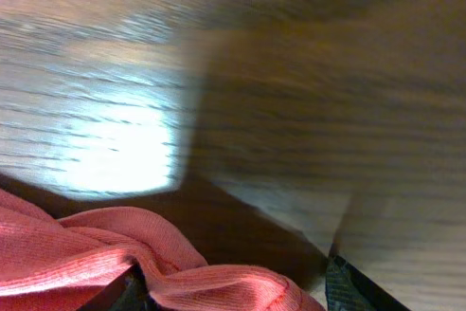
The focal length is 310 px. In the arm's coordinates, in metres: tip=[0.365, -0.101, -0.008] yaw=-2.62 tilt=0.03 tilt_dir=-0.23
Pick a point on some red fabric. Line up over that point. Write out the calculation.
Red fabric: at (27, 264)
Going straight down, the gripper lands at: (238, 282)
Offset right in the image: about -0.058 m
Offset up in the image: about 0.012 m
Image right, in the arm's axes = (cos(yaw), sin(yaw)) = (cos(-2.62), sin(-2.62)) = (-0.867, -0.498)
Image up, in the arm's axes = (-sin(yaw), cos(yaw)) = (0.498, -0.867)
Move = offset right * image right + offset up * image up = -0.058 * (-0.867, -0.498) + 0.012 * (0.498, -0.867) = (0.056, 0.018) m
Target = tip + move = (0.365, -0.101) + (0.056, 0.018) = (0.421, -0.083) m
Distance to move = sqrt(0.056^2 + 0.018^2) = 0.059 m
Lined up before the move (within 0.02 m)? 0.059 >= 0.02, so no
